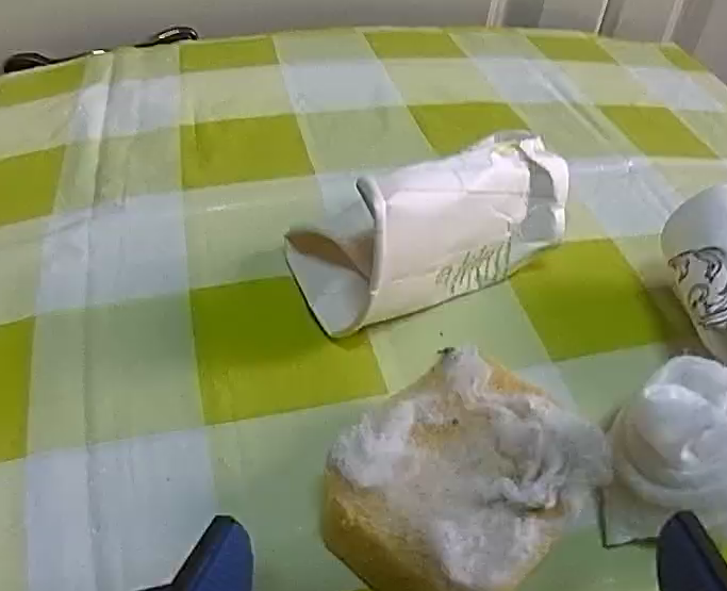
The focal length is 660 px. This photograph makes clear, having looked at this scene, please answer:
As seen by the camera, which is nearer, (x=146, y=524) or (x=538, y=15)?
(x=146, y=524)

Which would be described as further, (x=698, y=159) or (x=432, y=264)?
(x=698, y=159)

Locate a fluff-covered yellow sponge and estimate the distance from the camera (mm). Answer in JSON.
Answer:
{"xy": [461, 499], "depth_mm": 144}

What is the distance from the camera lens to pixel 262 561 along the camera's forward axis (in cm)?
15.9

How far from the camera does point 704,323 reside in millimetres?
188

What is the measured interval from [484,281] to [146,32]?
0.294 meters

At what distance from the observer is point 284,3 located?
1.309 feet

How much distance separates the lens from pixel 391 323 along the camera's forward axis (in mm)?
220

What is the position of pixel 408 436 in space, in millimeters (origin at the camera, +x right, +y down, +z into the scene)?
(11, 34, 157)

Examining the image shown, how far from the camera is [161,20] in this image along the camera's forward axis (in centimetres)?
38.5

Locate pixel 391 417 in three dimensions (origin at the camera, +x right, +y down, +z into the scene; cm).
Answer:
(0.7, 3.0, 16.1)

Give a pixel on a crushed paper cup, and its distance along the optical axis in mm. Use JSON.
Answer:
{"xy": [434, 249], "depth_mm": 201}

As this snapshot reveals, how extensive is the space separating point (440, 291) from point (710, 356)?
0.344 feet

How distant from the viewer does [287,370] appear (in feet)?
0.668

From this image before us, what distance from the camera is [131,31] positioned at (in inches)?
15.08

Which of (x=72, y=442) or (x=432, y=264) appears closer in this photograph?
(x=72, y=442)

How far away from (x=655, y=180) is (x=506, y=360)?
154 mm

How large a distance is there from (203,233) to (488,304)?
0.110m

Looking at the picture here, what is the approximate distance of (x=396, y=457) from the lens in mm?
153

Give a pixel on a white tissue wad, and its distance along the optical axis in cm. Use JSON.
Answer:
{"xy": [695, 452], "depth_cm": 14.2}
